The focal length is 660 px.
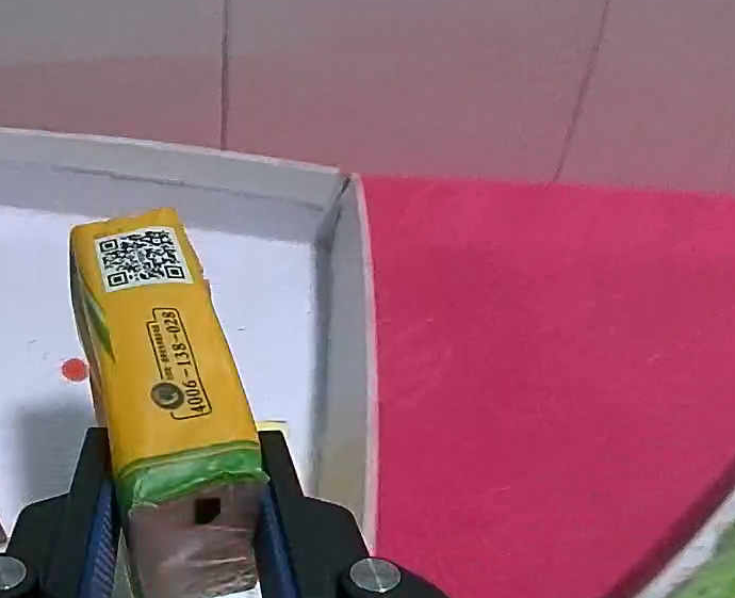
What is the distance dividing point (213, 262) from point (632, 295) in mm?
209

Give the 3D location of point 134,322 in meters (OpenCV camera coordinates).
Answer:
(-0.042, 0.004, 0.112)

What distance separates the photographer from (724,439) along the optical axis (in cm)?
26.3

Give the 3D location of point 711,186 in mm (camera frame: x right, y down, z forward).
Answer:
(245, -72, 407)

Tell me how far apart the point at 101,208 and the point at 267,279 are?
0.085m

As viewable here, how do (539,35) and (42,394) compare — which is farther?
(539,35)

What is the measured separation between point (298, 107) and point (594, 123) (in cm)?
17.4

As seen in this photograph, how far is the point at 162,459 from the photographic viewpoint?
93 mm

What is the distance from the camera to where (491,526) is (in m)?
0.218

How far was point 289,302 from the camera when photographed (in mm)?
271

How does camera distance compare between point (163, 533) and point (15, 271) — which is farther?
point (15, 271)

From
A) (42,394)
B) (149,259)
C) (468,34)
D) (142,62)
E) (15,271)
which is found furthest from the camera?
(468,34)

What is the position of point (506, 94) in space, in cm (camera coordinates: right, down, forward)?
(7.9, -10.6, 33.4)

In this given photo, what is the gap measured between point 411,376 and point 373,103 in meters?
0.145

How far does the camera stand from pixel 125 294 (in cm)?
11.7

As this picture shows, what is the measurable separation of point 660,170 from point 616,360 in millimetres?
169

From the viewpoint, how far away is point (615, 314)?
1.005 feet

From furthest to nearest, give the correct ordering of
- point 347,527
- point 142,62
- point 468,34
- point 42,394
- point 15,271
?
point 468,34
point 142,62
point 15,271
point 42,394
point 347,527

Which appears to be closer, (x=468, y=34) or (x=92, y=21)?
(x=92, y=21)

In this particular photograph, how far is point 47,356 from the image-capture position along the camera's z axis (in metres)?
0.224

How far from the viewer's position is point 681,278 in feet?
1.104

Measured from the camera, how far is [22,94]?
27.8cm

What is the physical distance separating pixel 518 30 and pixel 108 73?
8.13 inches
